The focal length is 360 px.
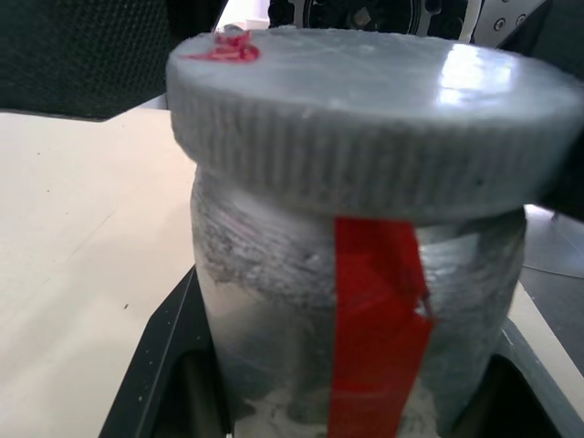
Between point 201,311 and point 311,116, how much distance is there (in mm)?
40

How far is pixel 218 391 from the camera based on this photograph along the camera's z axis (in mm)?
64

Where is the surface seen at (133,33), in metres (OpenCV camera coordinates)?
(-0.028, -0.033, 0.062)

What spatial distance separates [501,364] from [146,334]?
0.202ft

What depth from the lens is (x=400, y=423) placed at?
0.060 metres

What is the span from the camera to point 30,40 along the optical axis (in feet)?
0.198

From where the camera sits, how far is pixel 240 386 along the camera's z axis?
6.0cm

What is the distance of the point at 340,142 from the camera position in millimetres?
50

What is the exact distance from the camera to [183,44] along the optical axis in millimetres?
63

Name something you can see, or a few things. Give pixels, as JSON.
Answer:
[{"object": "jar", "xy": [356, 301]}]

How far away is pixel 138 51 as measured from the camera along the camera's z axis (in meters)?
0.063

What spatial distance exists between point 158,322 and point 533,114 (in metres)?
0.068

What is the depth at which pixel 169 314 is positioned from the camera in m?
0.066

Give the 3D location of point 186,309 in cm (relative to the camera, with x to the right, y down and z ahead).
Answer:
(-1.9, 1.7, 6.6)
